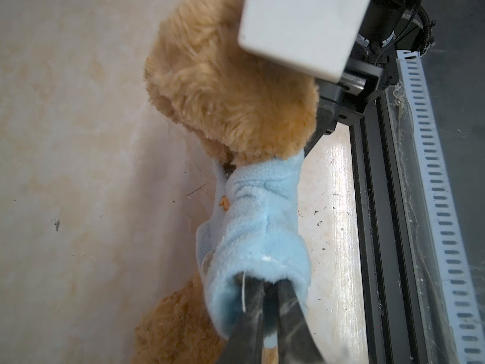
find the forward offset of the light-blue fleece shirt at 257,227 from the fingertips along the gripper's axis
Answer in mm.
8
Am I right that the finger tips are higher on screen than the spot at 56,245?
no
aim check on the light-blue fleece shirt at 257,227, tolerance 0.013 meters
no
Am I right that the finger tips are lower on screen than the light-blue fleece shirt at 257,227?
yes
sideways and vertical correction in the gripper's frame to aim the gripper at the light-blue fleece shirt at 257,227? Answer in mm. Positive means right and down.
-4, -29
